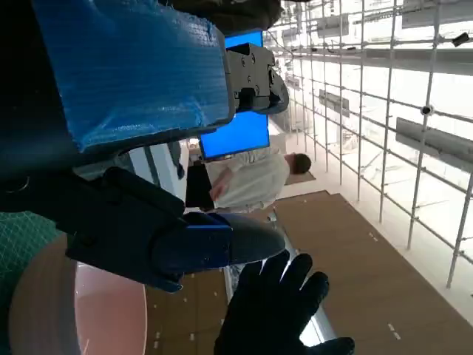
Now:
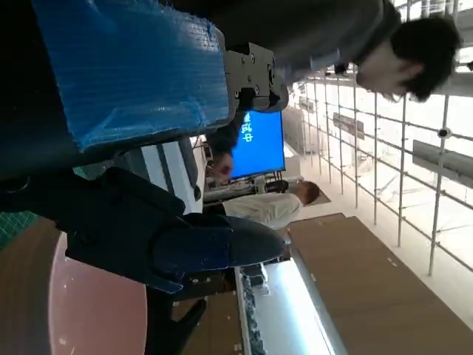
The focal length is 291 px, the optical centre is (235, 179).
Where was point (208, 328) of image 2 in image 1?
[195, 304]
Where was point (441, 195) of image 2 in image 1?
[422, 172]
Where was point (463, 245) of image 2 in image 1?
[440, 219]
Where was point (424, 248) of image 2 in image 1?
[404, 223]
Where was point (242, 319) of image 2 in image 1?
[228, 294]
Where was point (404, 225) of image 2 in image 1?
[386, 202]
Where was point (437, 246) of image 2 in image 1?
[416, 221]
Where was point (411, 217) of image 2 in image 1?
[392, 193]
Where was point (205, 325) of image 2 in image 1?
[192, 302]
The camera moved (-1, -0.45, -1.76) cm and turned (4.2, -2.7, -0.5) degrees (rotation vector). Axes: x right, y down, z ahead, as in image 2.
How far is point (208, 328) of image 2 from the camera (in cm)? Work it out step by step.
Same point in image 1: (195, 304)
Lens distortion: small
Corrected for the turn = (195, 304) rotated by (-4.2, 2.7, 0.5) degrees = (207, 329)
Disparity in x = 207 - 208 = -1 px, too small to triangulate
Estimated depth ≈ 227.5 cm
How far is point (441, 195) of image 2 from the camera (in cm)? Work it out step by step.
Same point in image 1: (422, 172)
Lens distortion: small
Corrected for the turn = (422, 172) rotated by (-4.2, 2.7, 0.5) degrees = (442, 195)
Disparity in x = 442 - 441 = 1 px, too small to triangulate
Estimated depth ≈ 263.8 cm
